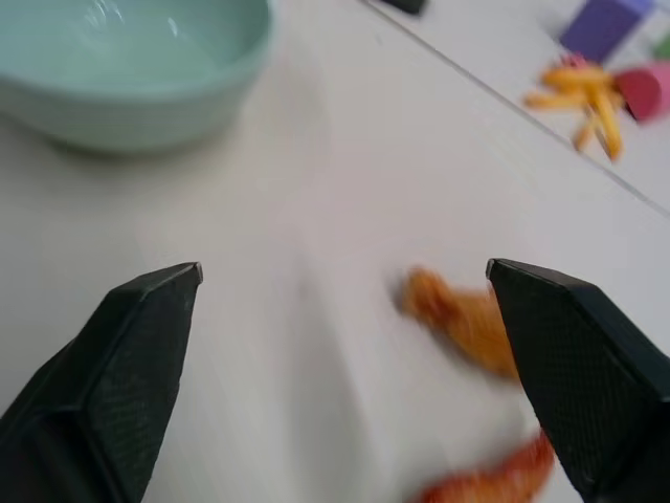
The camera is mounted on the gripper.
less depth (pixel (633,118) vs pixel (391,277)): pixel (391,277)
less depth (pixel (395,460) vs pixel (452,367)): pixel (395,460)
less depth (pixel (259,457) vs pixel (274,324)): pixel (259,457)
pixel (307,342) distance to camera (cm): 16.4
